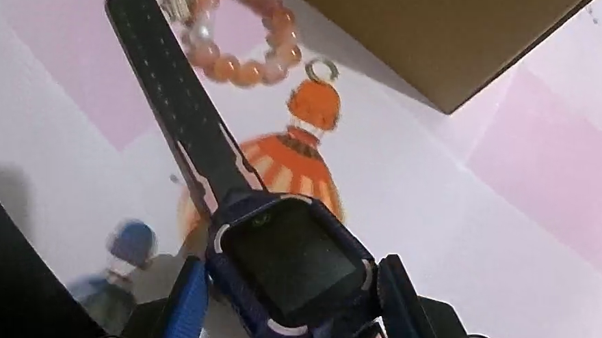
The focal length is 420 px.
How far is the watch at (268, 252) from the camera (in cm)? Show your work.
True size ~ 3.7 cm
Edge pixels: (222, 292), (324, 206)
Size in the image = sqrt((324 - 222)**2 + (292 - 206)**2) = 133 px
Depth = focal length * true size / size in the image = 420 * 3.7 / 133 = 11.7 cm
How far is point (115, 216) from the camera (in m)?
0.124
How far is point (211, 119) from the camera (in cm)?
14.0
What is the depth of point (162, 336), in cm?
7.9
